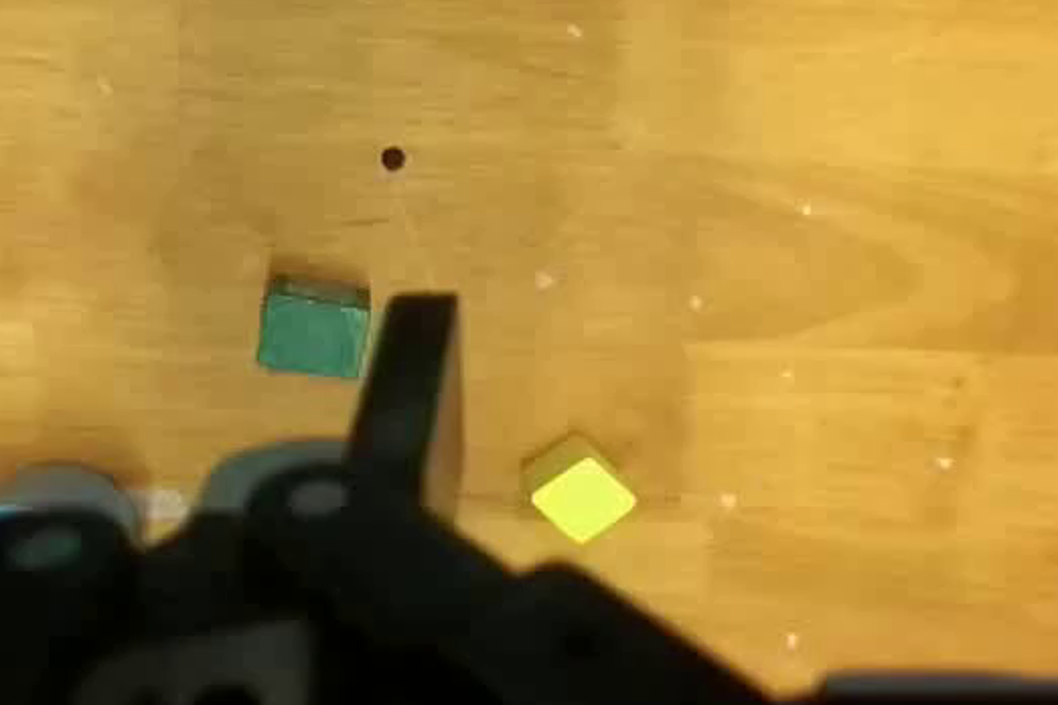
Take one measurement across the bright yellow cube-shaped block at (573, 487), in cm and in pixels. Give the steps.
Real span ≈ 3.8 cm
Edges: (545, 451), (606, 529)
Span in pixels = √((606 - 545)² + (529 - 451)²) = 99 px
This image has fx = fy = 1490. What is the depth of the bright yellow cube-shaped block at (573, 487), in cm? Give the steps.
Depth = focal length · real span / span in pixels = 1490 · 3.8 / 99 = 57.2 cm
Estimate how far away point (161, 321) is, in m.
0.56
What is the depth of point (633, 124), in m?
0.57
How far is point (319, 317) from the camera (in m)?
0.55
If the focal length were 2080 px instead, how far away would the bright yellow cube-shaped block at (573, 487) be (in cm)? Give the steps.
Depth = focal length · real span / span in pixels = 2080 · 3.8 / 99 = 79.8 cm
